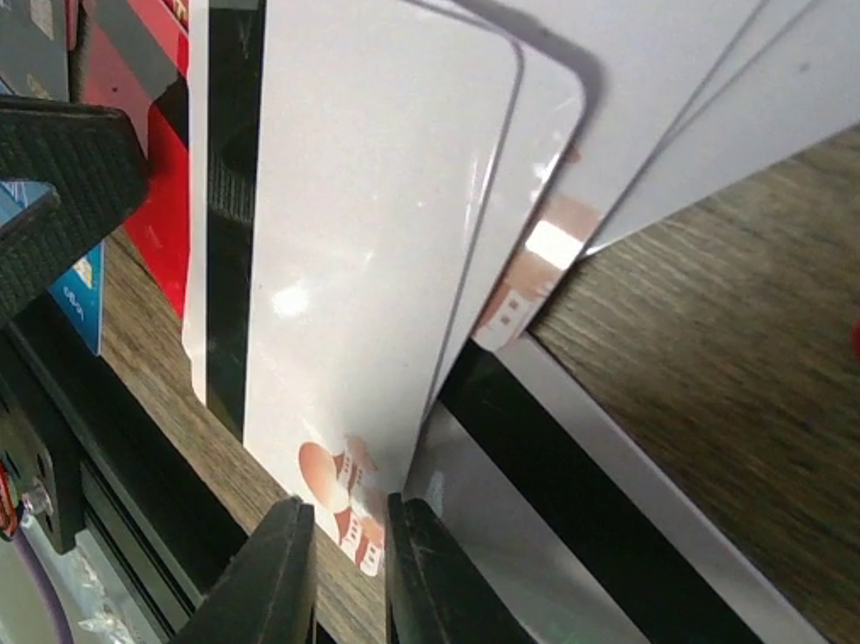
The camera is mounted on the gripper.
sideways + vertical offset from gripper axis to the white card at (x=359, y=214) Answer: right by 0.1cm / up by 4.6cm
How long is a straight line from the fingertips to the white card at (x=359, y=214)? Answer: 4.7cm
